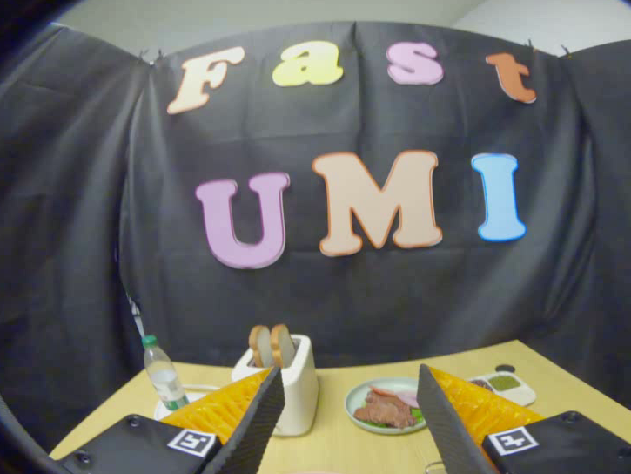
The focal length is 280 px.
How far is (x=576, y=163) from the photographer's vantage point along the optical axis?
67.1cm

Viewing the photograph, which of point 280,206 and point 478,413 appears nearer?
point 478,413

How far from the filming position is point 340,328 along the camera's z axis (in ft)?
2.574

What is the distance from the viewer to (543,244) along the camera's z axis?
700mm

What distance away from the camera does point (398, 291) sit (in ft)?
2.528

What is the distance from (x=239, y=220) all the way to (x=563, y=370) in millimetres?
1031

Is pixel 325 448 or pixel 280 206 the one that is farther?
pixel 280 206

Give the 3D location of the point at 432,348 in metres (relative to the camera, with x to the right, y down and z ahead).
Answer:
(0.352, 0.389, 0.757)

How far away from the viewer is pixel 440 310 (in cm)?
75.9

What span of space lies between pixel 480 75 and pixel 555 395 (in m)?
1.179

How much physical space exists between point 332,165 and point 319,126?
14.8 centimetres

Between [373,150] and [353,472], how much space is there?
0.868 meters

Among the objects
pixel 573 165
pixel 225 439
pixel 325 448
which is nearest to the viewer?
pixel 225 439

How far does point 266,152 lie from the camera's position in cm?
80.5

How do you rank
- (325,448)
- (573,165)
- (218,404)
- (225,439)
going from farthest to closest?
1. (573,165)
2. (325,448)
3. (218,404)
4. (225,439)

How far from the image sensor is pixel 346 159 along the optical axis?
0.781 m

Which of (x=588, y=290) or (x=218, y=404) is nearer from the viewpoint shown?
(x=218, y=404)

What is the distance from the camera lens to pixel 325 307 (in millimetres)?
788

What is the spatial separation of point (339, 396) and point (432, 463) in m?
0.282

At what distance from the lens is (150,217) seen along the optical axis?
0.838 meters

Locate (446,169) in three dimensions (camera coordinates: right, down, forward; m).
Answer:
(0.377, -0.238, 0.761)

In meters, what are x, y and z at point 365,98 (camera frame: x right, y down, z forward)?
(0.138, -0.498, 0.786)

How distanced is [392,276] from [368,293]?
0.088m
